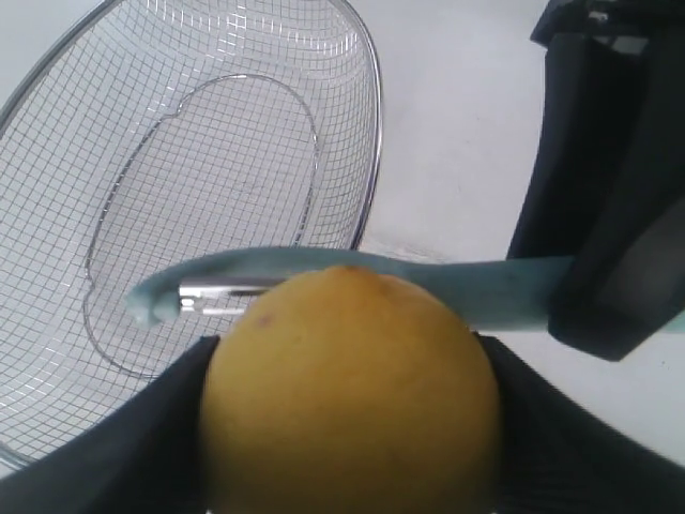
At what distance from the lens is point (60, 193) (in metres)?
0.322

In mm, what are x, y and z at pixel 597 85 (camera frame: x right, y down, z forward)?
(66, -38, 138)

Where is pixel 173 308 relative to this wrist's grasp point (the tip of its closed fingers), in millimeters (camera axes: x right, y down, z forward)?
(-43, -13, 11)

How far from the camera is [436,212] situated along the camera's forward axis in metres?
0.333

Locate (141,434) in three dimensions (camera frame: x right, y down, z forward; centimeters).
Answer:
(-2.9, 2.9, 7.7)

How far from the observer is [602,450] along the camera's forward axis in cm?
7.3

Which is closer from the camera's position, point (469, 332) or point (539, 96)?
point (469, 332)

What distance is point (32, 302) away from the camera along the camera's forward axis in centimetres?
30.6

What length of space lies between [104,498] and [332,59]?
0.305m

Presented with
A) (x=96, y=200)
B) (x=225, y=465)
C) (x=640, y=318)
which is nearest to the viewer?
(x=225, y=465)

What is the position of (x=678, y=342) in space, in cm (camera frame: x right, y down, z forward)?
(18.6, 6.0, 29.3)

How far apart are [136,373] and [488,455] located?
0.263 meters

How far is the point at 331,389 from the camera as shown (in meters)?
0.084

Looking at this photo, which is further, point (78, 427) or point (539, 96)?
point (539, 96)

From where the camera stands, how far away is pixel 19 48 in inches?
15.70

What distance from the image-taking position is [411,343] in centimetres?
9.0

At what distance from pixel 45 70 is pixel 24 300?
13.2cm

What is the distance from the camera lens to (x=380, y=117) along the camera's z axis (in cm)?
28.6

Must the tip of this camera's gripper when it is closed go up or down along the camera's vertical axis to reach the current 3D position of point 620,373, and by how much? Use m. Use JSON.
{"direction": "down", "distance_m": 0.044}

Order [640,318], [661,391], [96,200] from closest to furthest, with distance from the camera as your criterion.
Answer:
1. [640,318]
2. [661,391]
3. [96,200]

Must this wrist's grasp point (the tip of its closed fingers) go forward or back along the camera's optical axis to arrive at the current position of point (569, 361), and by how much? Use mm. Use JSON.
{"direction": "forward", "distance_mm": 175}

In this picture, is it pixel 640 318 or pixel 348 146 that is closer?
pixel 640 318

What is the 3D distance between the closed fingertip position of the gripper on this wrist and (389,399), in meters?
0.037

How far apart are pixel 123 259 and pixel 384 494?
285 millimetres

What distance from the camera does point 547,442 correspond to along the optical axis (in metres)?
0.077

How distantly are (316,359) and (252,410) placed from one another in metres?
0.013

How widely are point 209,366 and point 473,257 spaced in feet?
0.807
